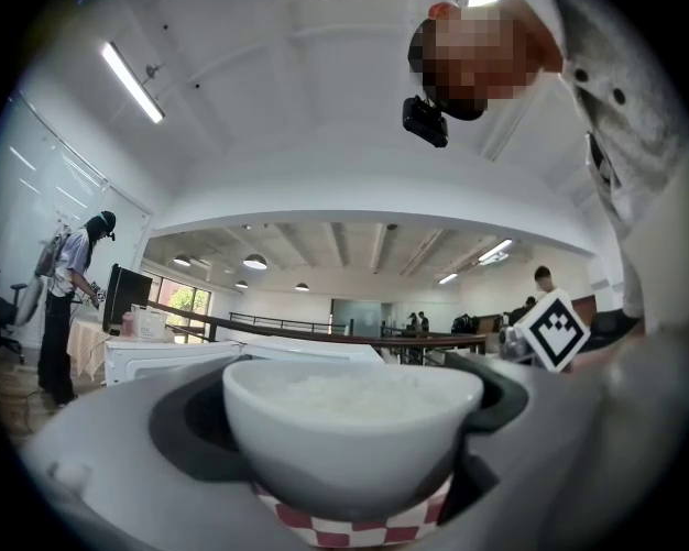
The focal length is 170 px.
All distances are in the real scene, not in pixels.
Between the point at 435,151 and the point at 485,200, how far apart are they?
92.6cm

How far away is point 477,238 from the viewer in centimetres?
378.3

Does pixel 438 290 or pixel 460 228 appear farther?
pixel 438 290

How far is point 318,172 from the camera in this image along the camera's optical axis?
1.735m

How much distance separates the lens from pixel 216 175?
2.001 m

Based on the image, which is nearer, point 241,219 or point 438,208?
point 438,208

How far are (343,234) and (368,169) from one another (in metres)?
3.280

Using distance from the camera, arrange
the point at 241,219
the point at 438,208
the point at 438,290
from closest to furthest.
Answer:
the point at 438,208 → the point at 241,219 → the point at 438,290

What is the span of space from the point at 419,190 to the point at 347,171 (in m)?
0.834

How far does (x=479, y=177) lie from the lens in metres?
1.589

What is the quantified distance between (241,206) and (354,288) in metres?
4.492

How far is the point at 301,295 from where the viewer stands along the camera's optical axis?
5714mm

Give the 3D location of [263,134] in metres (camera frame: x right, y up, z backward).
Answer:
(-1.313, 2.267, -2.045)

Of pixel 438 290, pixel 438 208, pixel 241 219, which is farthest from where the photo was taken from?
pixel 438 290

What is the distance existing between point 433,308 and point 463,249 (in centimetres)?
222.0

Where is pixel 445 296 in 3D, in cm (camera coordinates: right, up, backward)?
(354.9, -74.5, -530.4)

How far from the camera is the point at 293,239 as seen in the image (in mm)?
5058

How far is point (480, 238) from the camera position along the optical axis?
12.440ft

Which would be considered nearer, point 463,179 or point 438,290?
point 463,179

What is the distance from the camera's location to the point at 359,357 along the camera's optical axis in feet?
1.414

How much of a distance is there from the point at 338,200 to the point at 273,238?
13.573 feet

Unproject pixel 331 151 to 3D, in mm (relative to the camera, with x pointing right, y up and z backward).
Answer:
(-166, 1579, -1815)

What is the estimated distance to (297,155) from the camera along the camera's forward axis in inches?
72.95
